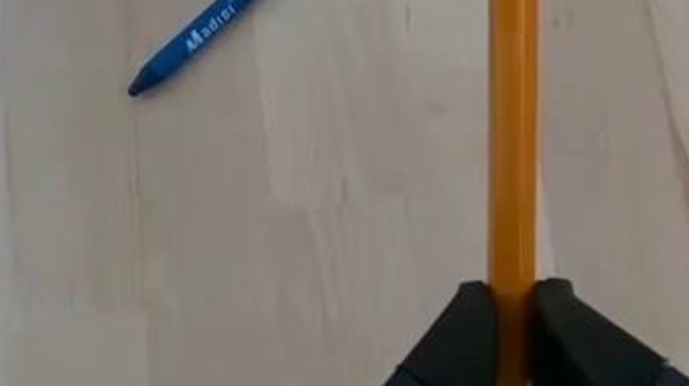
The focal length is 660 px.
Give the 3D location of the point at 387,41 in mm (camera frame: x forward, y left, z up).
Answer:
(241, -16, 55)

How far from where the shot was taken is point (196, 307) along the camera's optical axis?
237mm

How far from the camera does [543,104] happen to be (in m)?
0.225

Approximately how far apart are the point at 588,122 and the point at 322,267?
105 mm

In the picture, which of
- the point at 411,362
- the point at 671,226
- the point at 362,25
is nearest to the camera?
the point at 411,362

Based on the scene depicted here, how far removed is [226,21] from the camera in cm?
25.2

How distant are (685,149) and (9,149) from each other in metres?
0.243

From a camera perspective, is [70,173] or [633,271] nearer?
[633,271]

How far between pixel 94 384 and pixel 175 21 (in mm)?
133

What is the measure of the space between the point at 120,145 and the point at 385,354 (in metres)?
0.122

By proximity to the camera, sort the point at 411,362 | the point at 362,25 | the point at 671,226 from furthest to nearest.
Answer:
the point at 362,25
the point at 671,226
the point at 411,362

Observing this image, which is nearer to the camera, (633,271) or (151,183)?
(633,271)

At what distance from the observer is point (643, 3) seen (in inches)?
8.83

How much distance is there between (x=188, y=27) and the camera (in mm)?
251

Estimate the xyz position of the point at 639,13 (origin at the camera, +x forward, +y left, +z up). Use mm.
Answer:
(224, -106, 65)

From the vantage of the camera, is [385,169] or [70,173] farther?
[70,173]

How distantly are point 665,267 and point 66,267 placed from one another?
20.8 cm

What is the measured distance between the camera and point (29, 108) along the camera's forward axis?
264 mm

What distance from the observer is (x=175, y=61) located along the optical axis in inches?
9.92

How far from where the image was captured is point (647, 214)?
8.29 inches

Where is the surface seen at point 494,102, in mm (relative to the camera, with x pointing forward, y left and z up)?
(98, -23, 14)

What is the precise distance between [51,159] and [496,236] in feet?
0.673

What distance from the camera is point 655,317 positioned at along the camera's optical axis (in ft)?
0.669
